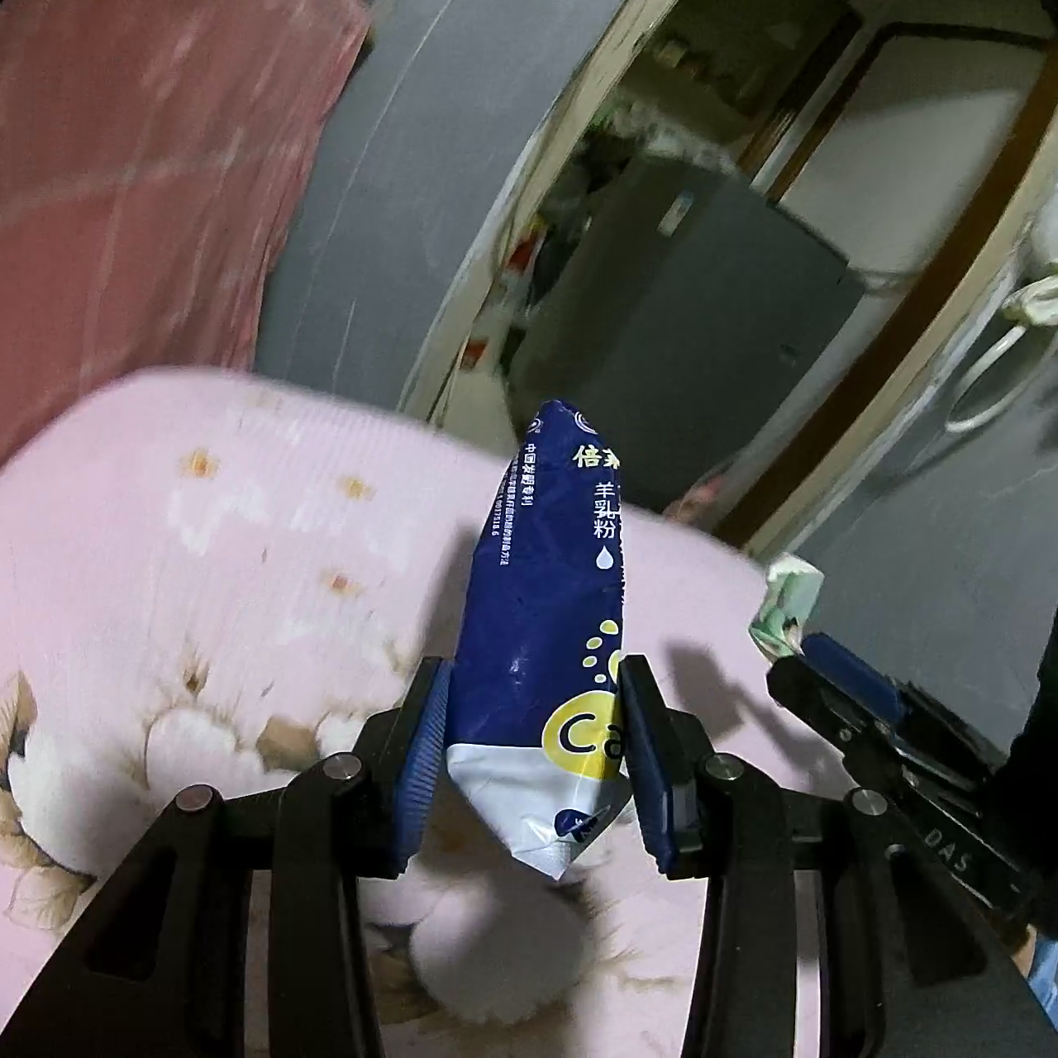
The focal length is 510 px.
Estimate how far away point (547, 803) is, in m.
0.096
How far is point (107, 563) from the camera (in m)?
0.129
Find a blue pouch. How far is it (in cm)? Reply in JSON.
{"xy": [532, 693], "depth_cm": 11.5}
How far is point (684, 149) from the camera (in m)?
1.369
